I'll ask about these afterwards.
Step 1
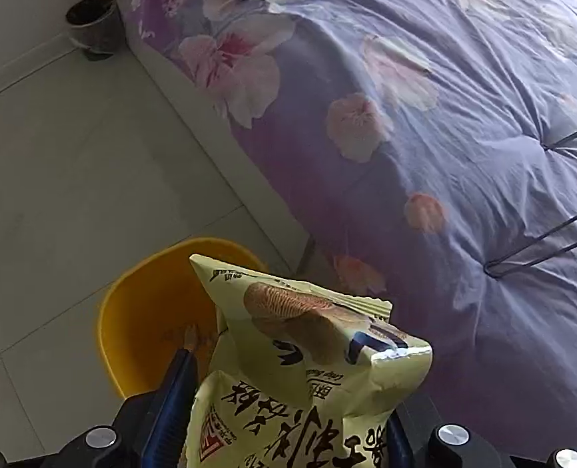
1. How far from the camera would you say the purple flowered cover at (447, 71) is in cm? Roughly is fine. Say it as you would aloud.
forty-nine centimetres
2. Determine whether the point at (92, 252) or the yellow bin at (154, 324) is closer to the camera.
the yellow bin at (154, 324)
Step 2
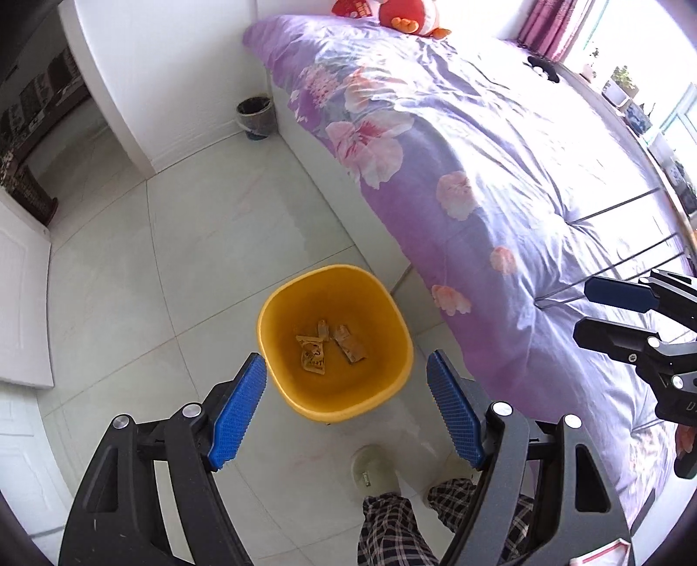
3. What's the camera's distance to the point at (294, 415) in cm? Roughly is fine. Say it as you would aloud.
sixty-eight centimetres
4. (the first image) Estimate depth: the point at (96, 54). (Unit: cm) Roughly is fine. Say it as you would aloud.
one hundred five centimetres
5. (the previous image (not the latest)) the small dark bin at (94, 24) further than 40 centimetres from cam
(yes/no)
yes
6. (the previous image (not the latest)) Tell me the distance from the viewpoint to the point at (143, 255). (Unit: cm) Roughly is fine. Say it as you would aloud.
eighty-four centimetres
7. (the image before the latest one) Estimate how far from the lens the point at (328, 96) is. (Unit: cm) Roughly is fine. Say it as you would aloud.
forty-four centimetres
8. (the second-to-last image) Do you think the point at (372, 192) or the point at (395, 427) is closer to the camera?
the point at (395, 427)
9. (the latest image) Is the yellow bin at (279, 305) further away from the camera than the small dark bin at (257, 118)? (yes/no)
no
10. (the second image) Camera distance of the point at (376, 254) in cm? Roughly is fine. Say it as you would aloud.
seventy-six centimetres
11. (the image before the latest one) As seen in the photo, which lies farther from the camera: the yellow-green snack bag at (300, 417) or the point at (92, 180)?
the point at (92, 180)
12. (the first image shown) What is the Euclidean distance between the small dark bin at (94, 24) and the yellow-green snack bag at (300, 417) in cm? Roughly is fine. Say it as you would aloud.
one hundred seventeen centimetres
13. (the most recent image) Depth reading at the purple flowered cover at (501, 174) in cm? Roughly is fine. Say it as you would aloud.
thirty-eight centimetres
